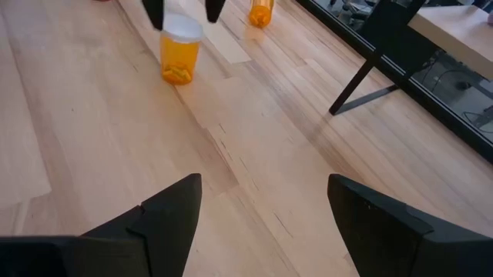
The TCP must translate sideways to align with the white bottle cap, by 7.6 cm left.
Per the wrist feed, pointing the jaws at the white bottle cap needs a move up.
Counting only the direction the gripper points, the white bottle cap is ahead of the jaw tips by 18.7 cm.
